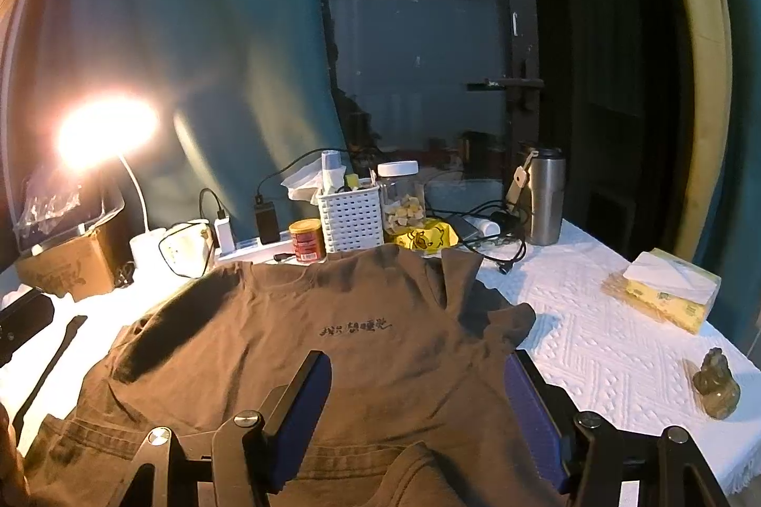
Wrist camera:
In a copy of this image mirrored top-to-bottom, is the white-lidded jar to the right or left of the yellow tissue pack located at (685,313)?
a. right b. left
b. left

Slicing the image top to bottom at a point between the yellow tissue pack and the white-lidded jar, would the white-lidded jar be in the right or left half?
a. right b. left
b. left

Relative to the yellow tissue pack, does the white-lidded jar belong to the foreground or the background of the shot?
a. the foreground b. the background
b. the background

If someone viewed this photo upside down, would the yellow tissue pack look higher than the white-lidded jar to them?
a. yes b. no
a. yes

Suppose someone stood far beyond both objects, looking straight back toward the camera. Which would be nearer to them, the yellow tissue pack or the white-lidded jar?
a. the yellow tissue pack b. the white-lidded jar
b. the white-lidded jar

